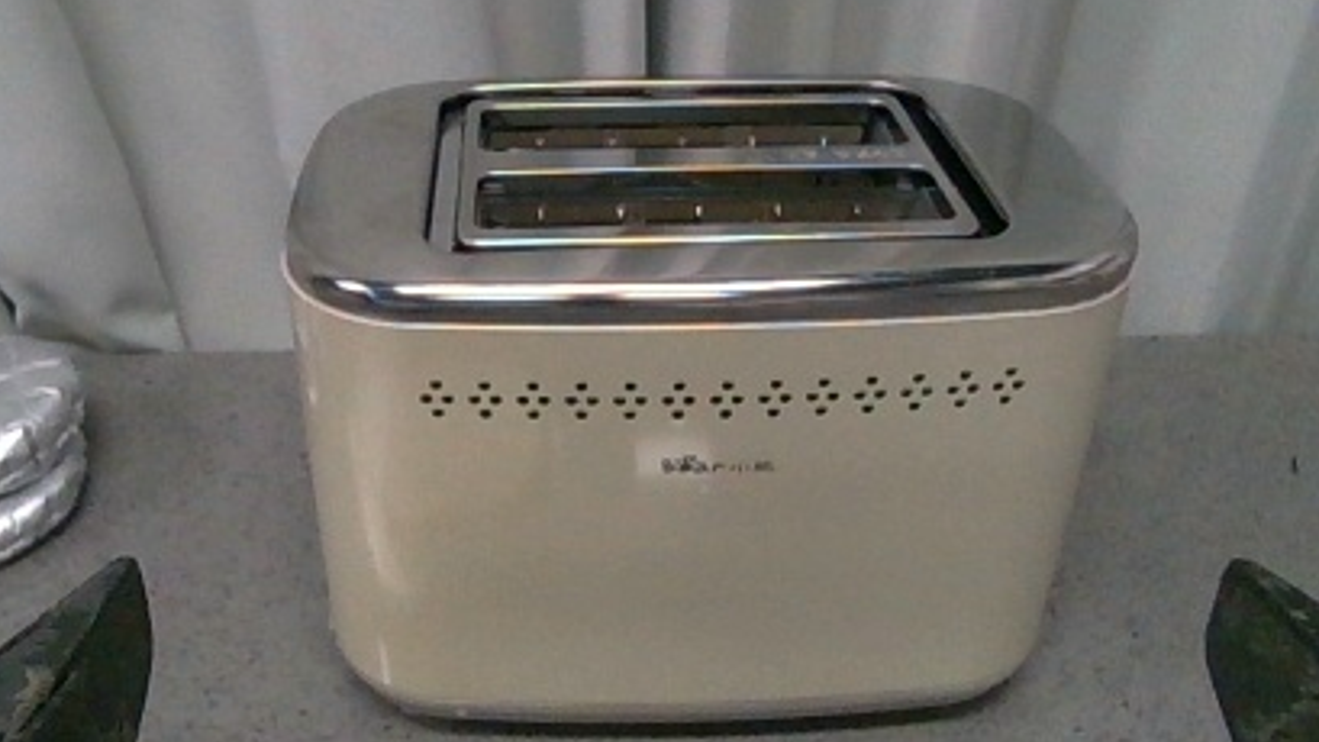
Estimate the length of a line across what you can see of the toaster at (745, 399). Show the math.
True span ≈ 23.2 cm
Opposite edges: (306, 404), (1099, 396)
Apparent span = √((1099 - 306)² + (404 - 396)²) = 793 px
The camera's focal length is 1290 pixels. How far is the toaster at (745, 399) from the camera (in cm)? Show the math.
Distance from the camera = focal length × true span / apparent span = 1290 × 23.2 / 793 = 37.7 cm
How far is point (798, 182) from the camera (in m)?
0.400
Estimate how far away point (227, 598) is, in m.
0.497
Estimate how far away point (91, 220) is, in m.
0.602
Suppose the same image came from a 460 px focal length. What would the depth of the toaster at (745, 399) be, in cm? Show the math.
Distance from the camera = focal length × true span / apparent span = 460 × 23.2 / 793 = 13.5 cm
